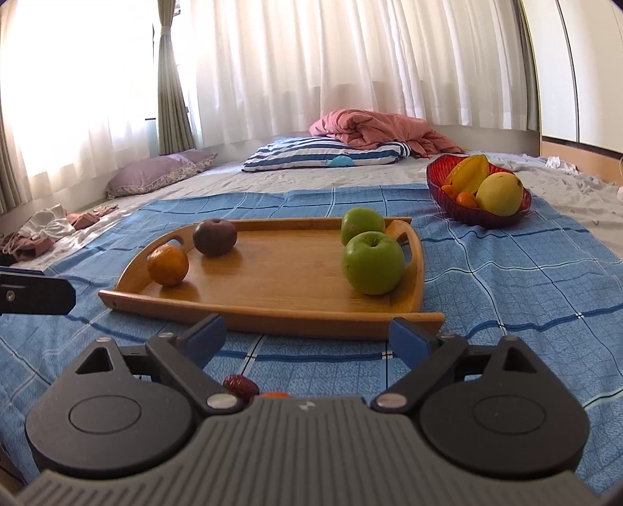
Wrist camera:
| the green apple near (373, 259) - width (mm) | 60 |
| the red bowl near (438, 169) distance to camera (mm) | 540 |
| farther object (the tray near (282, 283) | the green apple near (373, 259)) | tray |
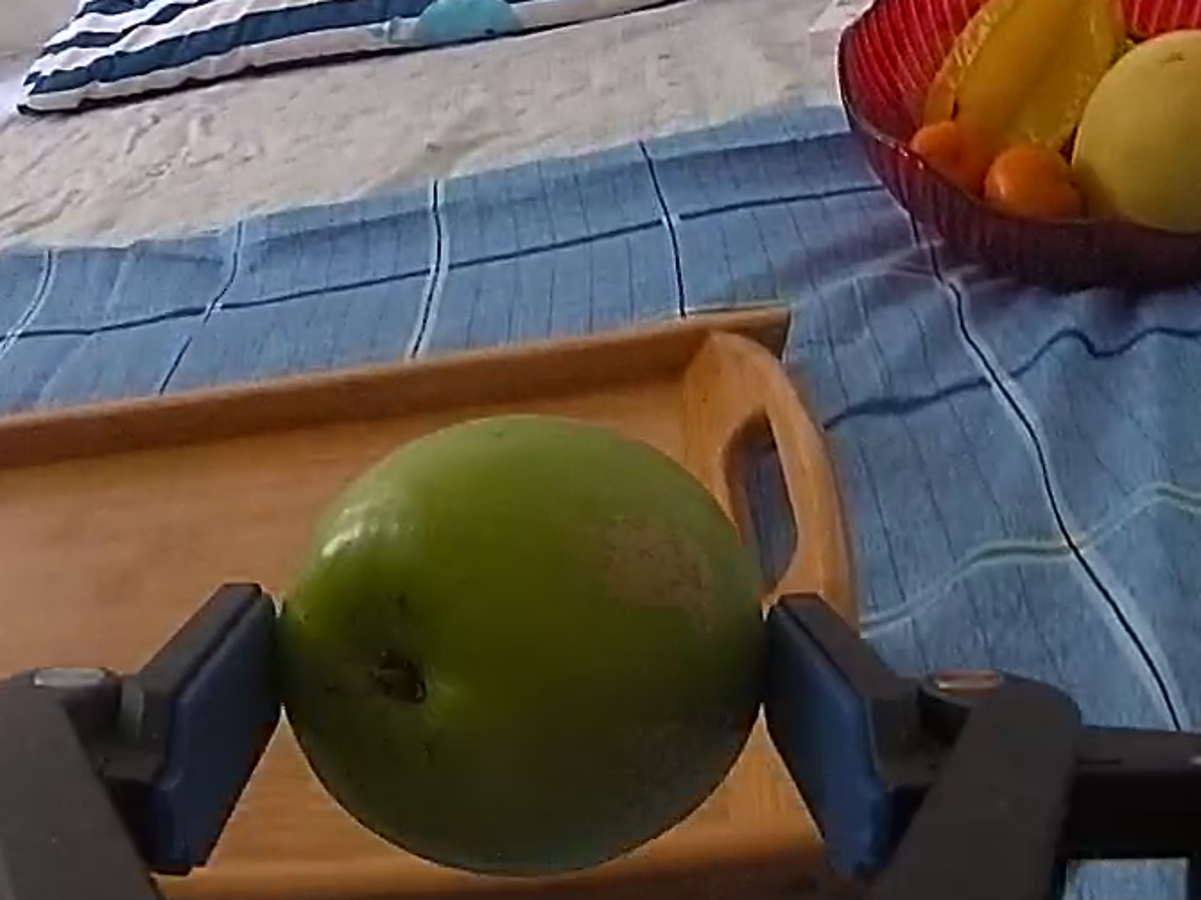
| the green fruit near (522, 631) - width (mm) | 46 |
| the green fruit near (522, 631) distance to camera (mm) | 117 |
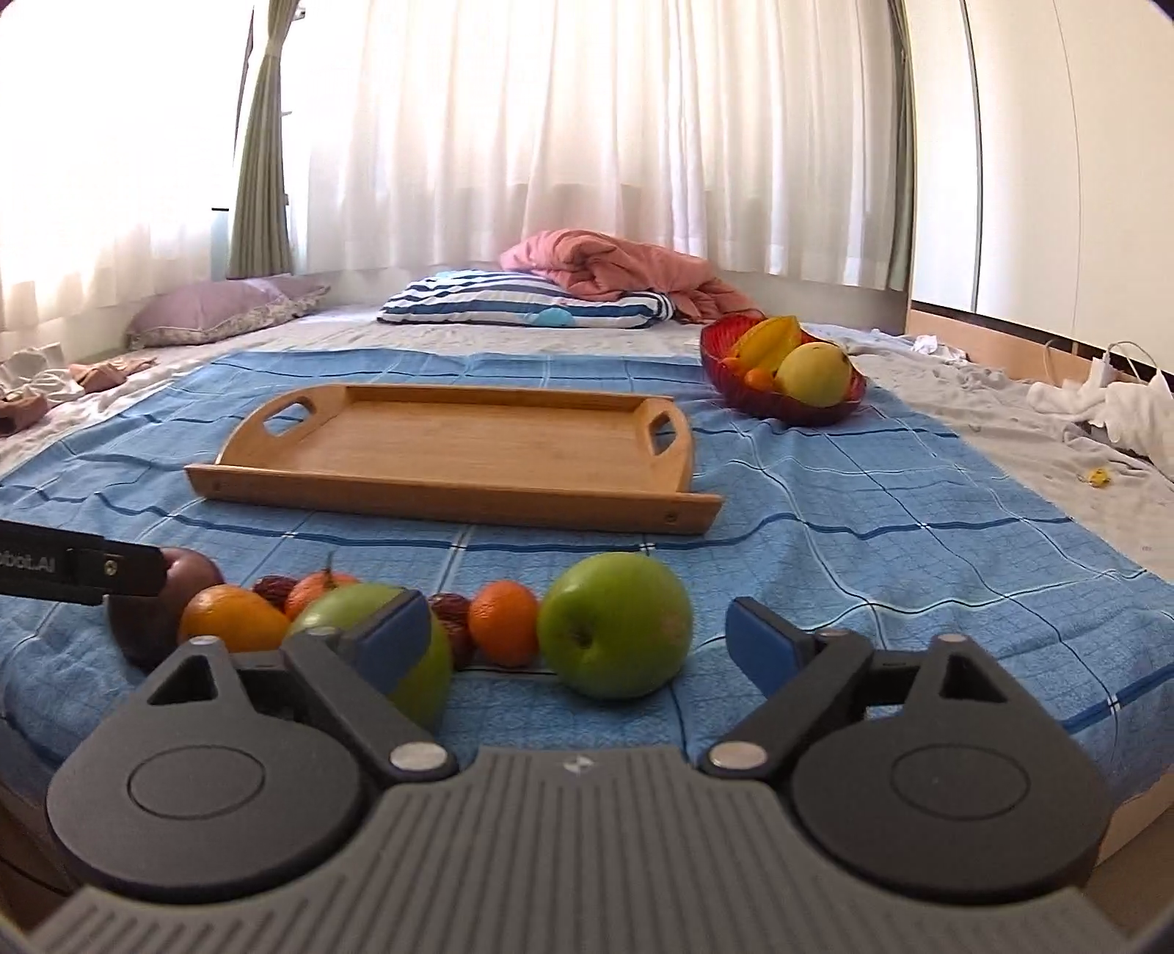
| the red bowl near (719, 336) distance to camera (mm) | 705 |
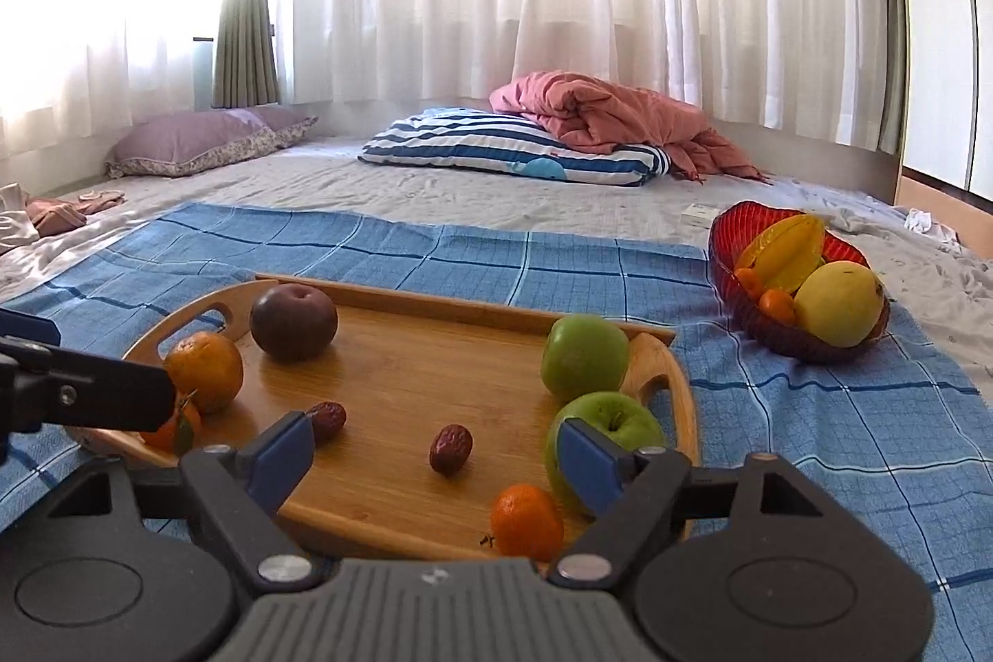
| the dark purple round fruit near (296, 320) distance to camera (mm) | 359 |
